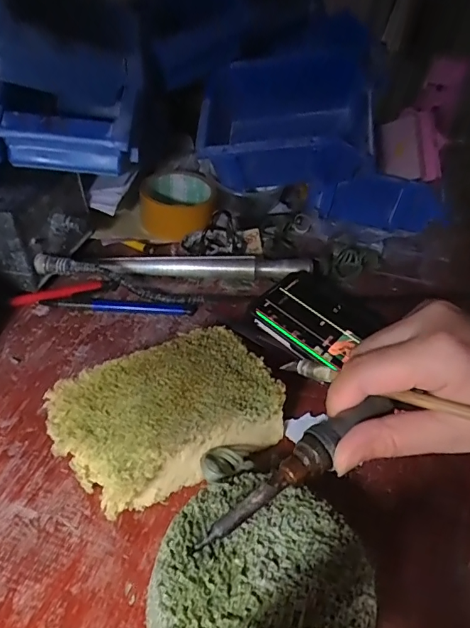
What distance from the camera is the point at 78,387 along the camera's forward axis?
0.966ft

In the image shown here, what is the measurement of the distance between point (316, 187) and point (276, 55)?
0.221 meters

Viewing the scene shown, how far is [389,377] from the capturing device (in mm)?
223

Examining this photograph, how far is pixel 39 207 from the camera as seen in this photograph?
1.294 feet

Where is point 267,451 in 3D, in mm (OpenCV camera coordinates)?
(23, 94, 310)

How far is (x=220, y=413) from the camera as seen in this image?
0.278m

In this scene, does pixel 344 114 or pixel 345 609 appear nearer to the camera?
pixel 345 609

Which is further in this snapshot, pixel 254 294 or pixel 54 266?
pixel 254 294

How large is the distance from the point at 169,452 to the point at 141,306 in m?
0.184

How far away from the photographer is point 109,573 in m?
0.244

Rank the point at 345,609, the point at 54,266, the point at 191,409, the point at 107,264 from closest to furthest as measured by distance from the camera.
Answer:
the point at 345,609
the point at 191,409
the point at 54,266
the point at 107,264

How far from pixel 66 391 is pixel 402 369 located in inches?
8.09

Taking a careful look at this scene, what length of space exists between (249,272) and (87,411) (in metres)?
0.222

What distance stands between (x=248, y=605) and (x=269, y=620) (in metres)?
0.011

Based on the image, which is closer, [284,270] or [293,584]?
[293,584]

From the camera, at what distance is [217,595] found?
199 mm

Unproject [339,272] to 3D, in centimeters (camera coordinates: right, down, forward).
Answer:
(11.3, -4.4, 48.6)

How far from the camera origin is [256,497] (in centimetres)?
21.1

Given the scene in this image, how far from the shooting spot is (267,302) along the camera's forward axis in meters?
0.374

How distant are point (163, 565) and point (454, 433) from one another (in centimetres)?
15.3

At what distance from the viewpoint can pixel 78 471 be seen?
0.878 feet

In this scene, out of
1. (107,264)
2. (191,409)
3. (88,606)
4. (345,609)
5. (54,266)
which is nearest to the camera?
(345,609)

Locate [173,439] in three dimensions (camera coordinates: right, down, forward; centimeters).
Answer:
(-3.6, 7.3, 26.1)
